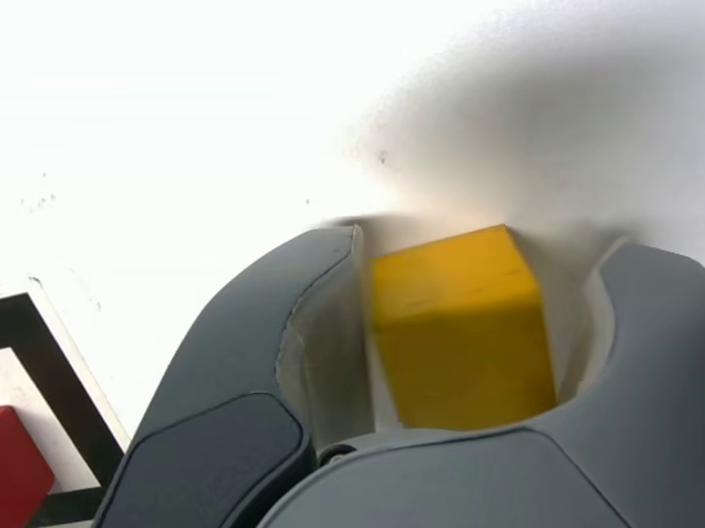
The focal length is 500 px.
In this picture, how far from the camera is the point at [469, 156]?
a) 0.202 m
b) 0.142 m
b)

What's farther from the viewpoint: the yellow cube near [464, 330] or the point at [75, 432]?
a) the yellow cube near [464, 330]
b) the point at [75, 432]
b)

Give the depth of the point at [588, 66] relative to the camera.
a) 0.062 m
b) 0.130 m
b)

